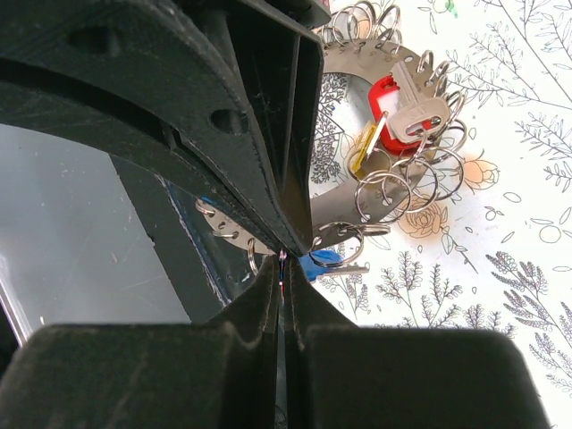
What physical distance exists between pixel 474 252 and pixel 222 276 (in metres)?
0.20

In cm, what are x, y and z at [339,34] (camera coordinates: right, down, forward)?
(3.2, -11.1, 21.1)

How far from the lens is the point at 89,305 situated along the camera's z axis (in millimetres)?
442

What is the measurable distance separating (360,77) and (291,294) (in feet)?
0.45

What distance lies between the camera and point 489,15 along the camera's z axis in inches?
6.82

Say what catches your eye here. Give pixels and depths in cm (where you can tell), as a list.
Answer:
- keyring [353, 61]
- blue key [323, 256]: 16.6 cm
- red key [383, 93]: 15.9 cm

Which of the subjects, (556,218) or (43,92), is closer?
(43,92)

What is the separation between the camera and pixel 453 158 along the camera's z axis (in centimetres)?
19.5

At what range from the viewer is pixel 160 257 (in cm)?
34.6

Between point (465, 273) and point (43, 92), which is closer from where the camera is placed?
point (43, 92)

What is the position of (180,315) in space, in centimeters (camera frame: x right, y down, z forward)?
(-10.4, 9.7, 34.7)

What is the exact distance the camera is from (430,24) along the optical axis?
187 millimetres

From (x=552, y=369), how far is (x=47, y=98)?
25.0 cm

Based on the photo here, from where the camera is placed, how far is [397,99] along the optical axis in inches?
6.14

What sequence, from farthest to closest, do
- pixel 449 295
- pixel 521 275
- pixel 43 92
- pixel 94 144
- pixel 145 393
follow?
pixel 449 295 → pixel 521 275 → pixel 94 144 → pixel 43 92 → pixel 145 393

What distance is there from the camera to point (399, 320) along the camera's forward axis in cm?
22.9

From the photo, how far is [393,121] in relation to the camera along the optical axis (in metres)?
0.15

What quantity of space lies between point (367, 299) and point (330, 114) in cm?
12.6
